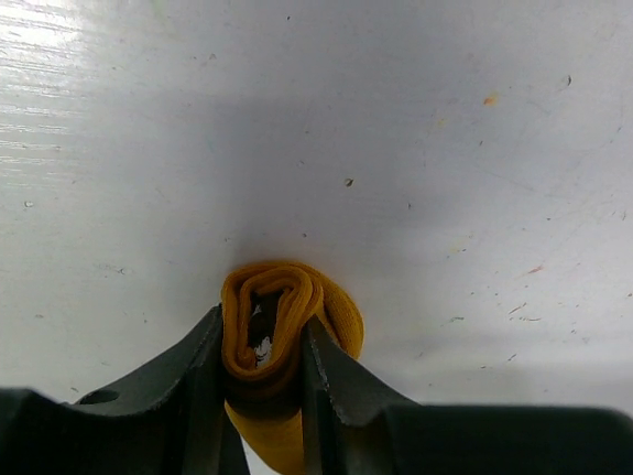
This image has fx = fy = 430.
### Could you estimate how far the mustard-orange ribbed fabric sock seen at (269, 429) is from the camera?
0.144 metres

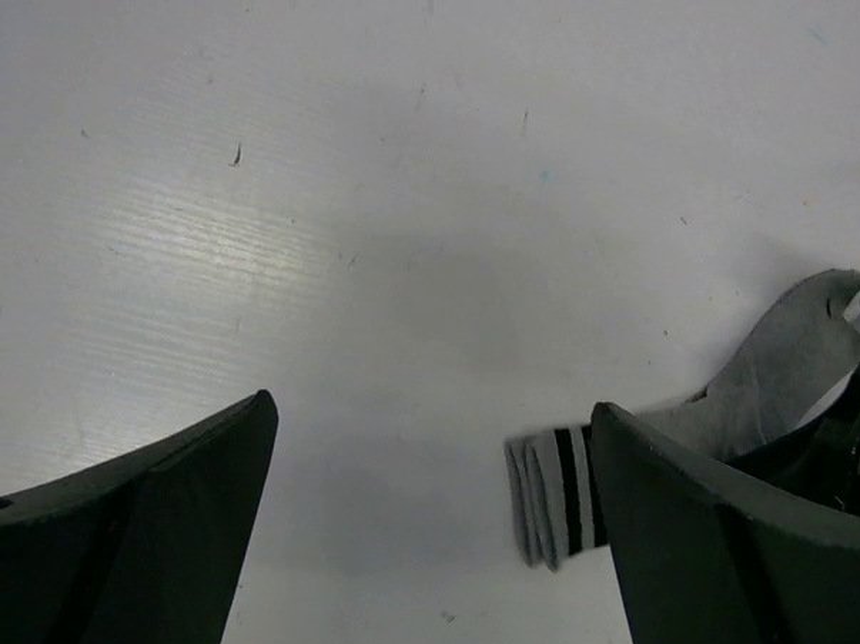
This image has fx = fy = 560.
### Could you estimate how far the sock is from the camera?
0.396 metres

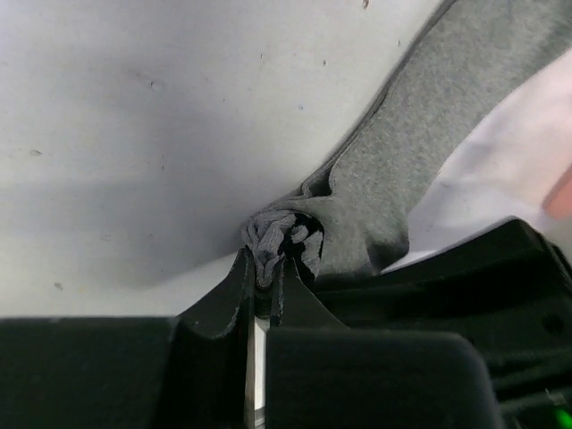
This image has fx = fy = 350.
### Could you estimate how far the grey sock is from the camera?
0.161 metres

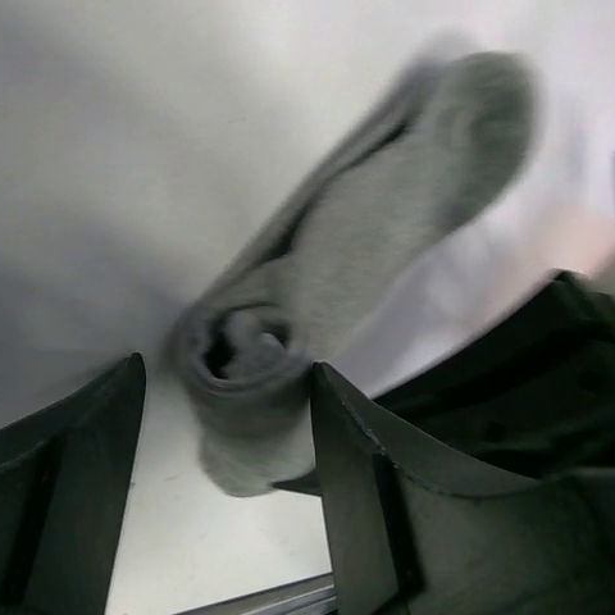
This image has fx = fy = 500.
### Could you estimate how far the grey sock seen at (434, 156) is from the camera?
0.173 metres

